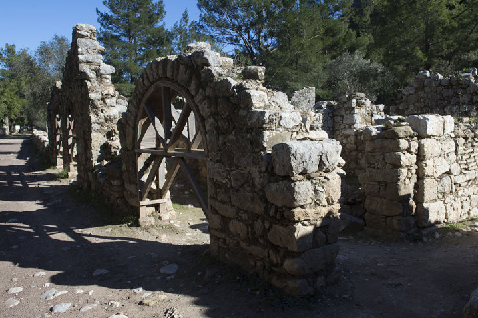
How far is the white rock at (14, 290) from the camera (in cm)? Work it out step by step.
Edges: (7, 291), (23, 289)
Physical span ≈ 20.1 cm
Span in the image = √((23 − 7)² + (291 − 289)²) = 16 px
Focal length ≈ 350 px
Distance from the camera = focal length × physical span / span in the image = 350 × 20.1 / 16 = 439.7 cm
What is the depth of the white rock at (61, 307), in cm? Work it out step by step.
Edges: (51, 310), (71, 305)
Physical span ≈ 23.3 cm
Span in the image = √((71 − 51)² + (310 − 305)²) = 21 px
Distance from the camera = focal length × physical span / span in the image = 350 × 23.3 / 21 = 388.3 cm
